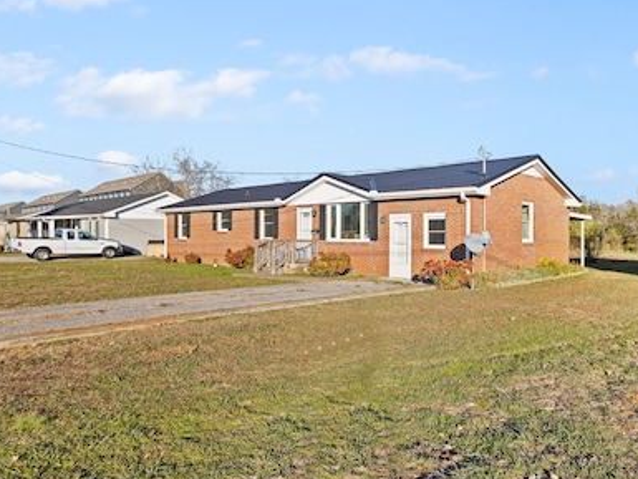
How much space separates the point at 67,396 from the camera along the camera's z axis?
597 centimetres

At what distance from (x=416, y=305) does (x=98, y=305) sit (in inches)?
262

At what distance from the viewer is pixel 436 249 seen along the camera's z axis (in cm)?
1927

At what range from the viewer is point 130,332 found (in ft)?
31.9

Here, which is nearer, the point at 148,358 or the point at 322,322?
the point at 148,358

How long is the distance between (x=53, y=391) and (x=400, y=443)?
359 centimetres

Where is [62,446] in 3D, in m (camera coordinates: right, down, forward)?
(-1.85, 1.51, 4.64)

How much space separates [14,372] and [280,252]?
1600 centimetres

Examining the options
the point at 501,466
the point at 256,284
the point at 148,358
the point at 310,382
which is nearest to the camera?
the point at 501,466

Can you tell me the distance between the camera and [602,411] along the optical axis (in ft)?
16.3

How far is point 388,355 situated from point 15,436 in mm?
4206

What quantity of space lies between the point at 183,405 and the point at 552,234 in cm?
1987

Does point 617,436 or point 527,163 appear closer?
point 617,436

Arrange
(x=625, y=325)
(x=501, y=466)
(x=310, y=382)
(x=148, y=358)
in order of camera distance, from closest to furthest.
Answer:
(x=501, y=466) < (x=310, y=382) < (x=148, y=358) < (x=625, y=325)

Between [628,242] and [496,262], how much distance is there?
2395 centimetres

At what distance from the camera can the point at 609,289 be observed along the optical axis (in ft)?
51.1

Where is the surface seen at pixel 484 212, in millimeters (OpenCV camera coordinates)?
(5322, -846, 18751)

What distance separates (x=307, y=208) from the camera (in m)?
24.3

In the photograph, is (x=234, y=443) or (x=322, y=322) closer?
(x=234, y=443)

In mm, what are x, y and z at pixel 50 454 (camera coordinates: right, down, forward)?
(-1866, 1516, 4472)

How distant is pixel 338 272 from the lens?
70.8 feet

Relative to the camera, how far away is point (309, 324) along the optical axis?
10.3 meters

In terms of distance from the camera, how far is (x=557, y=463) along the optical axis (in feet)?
12.9
